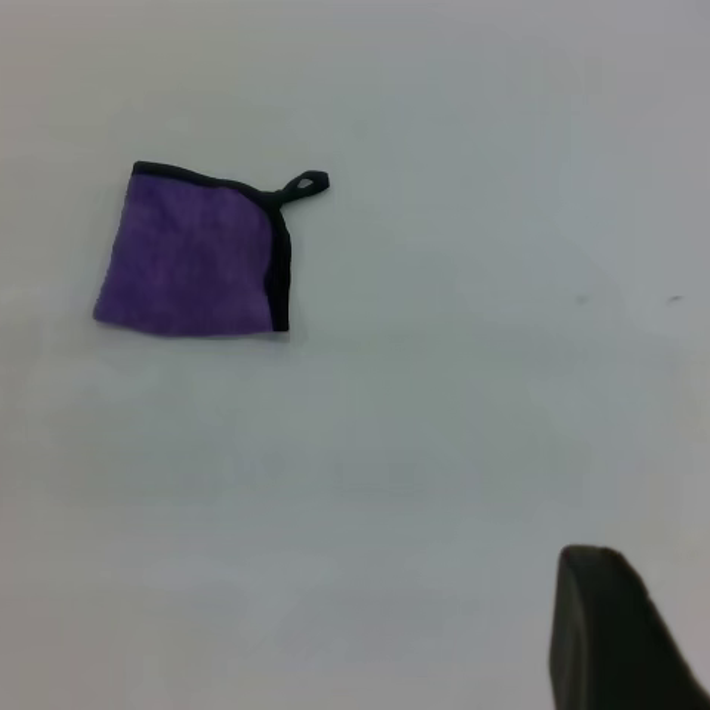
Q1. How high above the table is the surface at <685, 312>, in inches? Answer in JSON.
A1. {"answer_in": 0.0}

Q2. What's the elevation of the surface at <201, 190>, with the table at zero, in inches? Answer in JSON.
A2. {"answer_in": 0.6}

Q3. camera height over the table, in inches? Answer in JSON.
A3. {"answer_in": 18.5}

